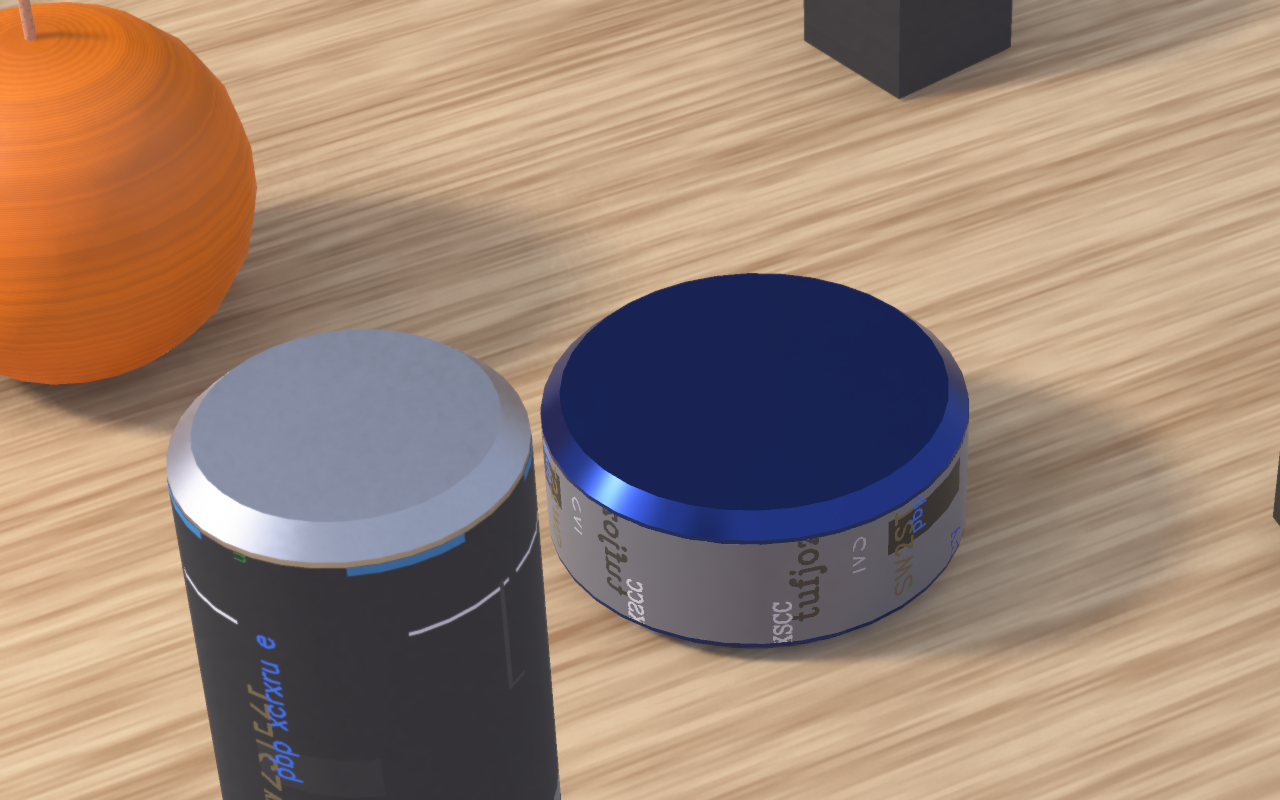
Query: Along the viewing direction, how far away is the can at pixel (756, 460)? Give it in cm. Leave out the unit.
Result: 59.4
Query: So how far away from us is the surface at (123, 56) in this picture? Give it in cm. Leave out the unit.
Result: 64.6
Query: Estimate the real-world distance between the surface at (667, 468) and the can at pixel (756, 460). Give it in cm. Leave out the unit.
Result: 1.7
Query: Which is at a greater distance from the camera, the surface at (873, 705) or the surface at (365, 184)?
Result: surface at (365, 184)
